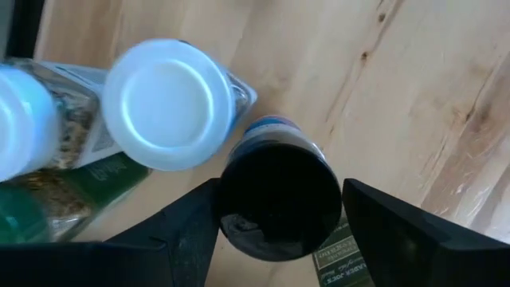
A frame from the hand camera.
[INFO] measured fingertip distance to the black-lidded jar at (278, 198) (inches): 0.7
